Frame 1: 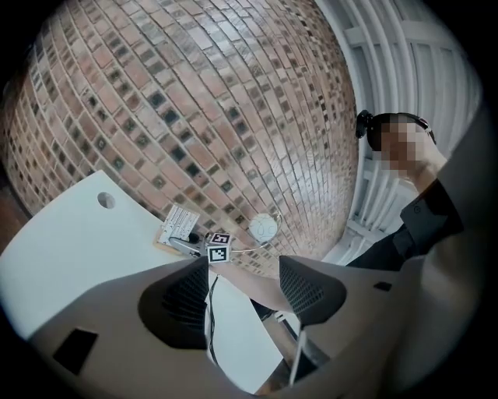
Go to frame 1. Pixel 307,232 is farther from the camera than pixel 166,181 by 702 millimetres.
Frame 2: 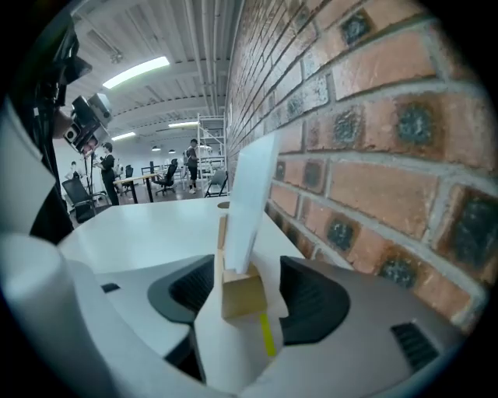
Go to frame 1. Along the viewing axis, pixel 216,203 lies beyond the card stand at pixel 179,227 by 176 millimetres.
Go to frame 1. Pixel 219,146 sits 405 millimetres from the camera.
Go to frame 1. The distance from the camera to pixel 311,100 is 466 millimetres.
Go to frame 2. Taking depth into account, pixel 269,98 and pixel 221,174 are 1138 millimetres apart.
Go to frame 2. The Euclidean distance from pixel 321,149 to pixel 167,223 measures 333 millimetres.
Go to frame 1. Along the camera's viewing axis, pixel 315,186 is 782 millimetres out.
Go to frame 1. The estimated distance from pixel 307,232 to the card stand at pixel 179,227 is 1138 millimetres.
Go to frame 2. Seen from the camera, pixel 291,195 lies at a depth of 226 millimetres.
